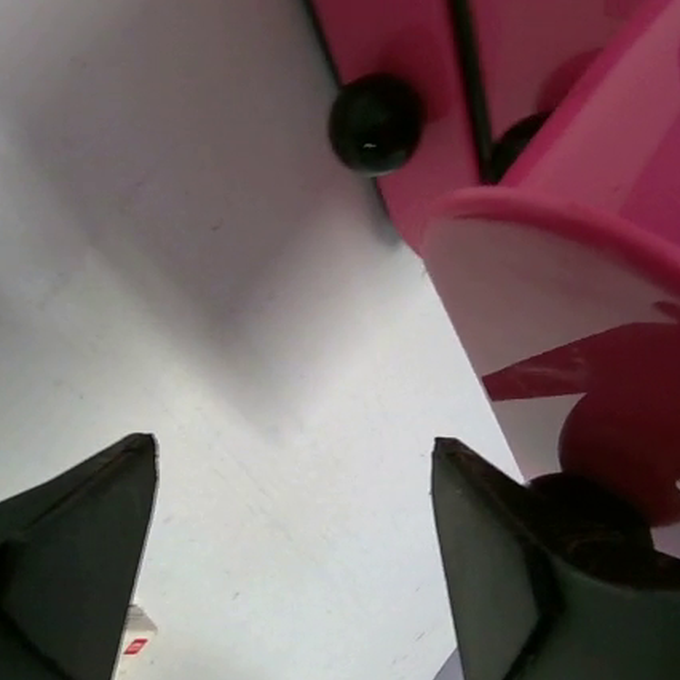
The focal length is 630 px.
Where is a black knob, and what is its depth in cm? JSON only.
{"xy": [377, 117], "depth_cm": 19.3}
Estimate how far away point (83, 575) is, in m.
0.106
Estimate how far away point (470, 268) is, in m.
0.105
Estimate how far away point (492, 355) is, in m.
0.125
